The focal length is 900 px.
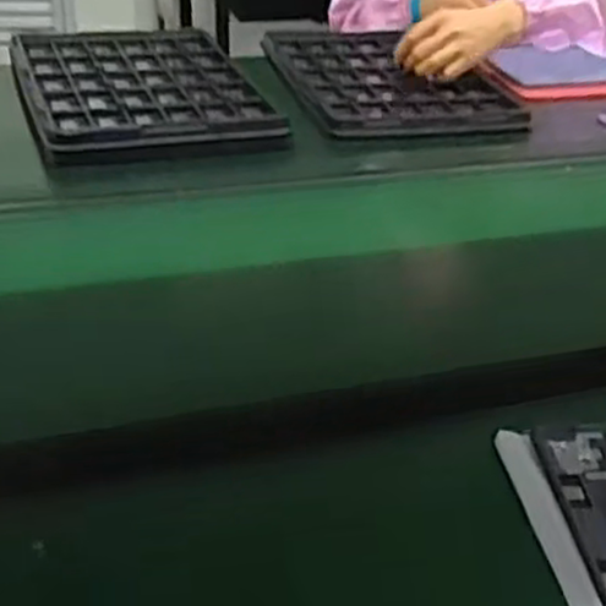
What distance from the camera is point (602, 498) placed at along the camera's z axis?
0.511m

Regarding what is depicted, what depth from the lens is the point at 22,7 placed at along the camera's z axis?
94.06 inches

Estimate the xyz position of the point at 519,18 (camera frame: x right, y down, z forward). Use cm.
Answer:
(24.6, -31.1, 106.1)

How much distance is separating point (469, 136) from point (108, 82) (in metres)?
0.374

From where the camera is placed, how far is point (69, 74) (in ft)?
3.253

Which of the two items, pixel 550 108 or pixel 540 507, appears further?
pixel 550 108

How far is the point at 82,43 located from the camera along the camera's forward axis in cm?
108.2

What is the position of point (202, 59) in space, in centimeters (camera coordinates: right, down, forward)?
(-10.6, -25.9, 105.3)

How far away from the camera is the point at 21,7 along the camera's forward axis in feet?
7.850

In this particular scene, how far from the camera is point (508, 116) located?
3.206 feet

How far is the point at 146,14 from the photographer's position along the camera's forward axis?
247.9 cm

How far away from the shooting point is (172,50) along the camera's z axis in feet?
3.538

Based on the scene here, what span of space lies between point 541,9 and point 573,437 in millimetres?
656

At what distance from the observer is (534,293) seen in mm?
1173

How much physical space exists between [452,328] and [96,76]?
0.510m

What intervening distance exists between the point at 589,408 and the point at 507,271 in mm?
570

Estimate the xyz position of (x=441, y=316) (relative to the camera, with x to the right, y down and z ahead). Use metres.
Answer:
(0.179, 0.020, 1.156)

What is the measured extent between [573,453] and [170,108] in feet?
1.833

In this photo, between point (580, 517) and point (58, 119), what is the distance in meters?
0.612
